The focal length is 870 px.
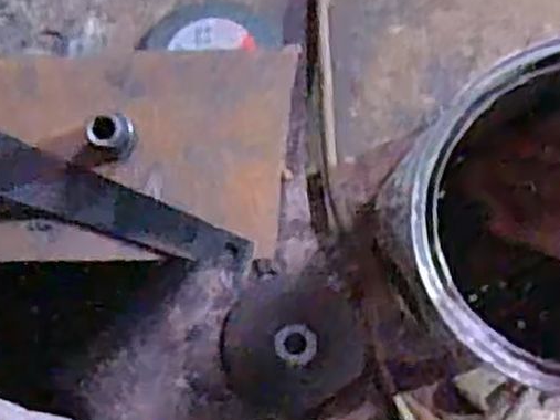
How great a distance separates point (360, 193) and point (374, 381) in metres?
0.13

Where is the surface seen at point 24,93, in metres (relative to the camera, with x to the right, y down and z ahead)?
(-0.123, -0.056, 0.412)

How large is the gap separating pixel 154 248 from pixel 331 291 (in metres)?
0.22

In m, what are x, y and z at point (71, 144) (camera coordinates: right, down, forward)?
(-0.101, -0.032, 0.414)

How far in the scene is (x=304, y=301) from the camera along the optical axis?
618mm

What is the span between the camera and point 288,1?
620mm

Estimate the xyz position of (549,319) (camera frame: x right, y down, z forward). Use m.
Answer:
(0.170, 0.071, 0.586)

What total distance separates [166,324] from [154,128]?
235 mm

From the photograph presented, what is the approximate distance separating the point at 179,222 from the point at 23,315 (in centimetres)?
24.1

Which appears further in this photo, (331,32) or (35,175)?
(331,32)

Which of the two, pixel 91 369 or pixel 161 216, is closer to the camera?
pixel 161 216

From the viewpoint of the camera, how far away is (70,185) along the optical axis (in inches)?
16.34

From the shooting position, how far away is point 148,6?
624 millimetres

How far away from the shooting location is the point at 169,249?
418 millimetres

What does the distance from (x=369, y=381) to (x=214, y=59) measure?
11.25 inches

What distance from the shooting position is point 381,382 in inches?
24.00

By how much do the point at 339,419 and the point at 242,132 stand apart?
27.2 cm

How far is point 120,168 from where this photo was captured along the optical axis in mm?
416

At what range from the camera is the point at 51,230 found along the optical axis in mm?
416

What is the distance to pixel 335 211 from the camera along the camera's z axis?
61.8 centimetres

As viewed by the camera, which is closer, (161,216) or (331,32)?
(161,216)
